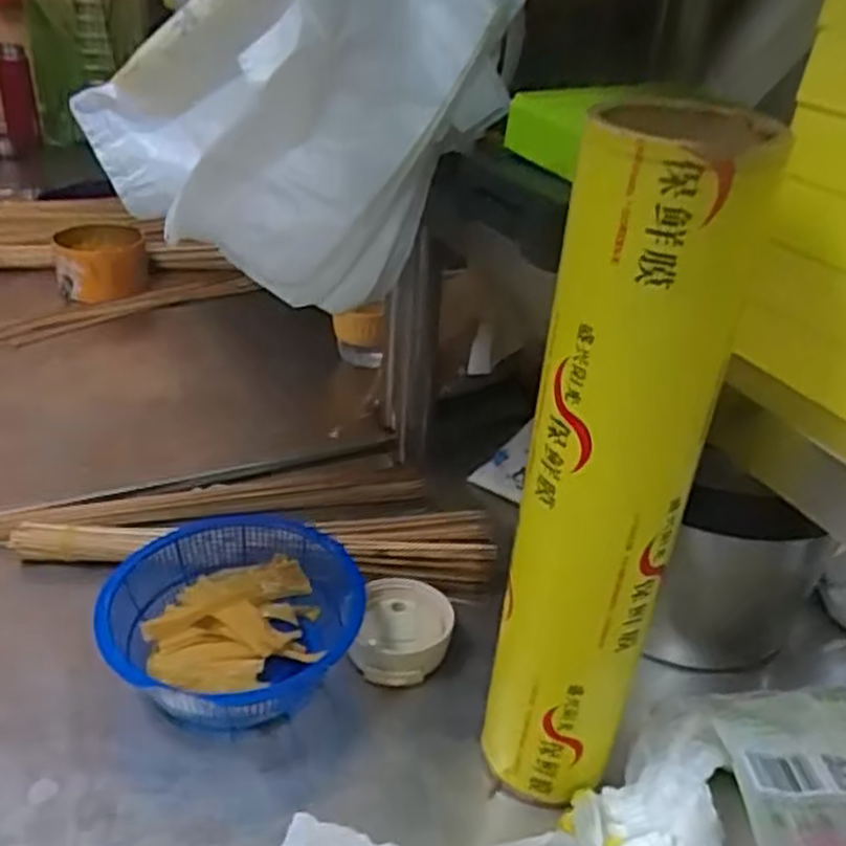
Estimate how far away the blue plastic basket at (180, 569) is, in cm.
60.2
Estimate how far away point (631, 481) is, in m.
0.411
